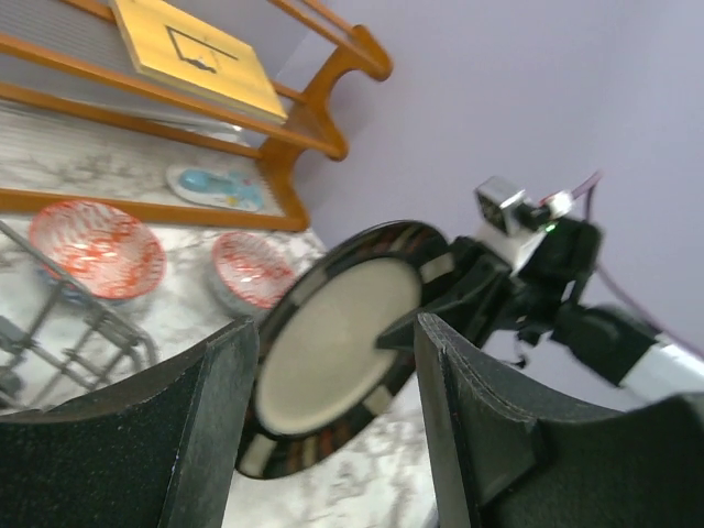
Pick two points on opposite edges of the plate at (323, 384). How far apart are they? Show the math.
True size ≈ 21.5 cm
Edges: (244, 474), (427, 225)
Size in the image = √((427 − 244)² + (474 − 225)²) = 309 px
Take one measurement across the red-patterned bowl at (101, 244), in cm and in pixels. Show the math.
True size ≈ 11.9 cm
Edges: (52, 205), (154, 288)
Size in the image = √((154 − 52)² + (288 − 205)²) = 132 px
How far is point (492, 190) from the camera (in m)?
0.368
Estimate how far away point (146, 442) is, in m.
0.069
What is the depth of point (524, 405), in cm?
7.1
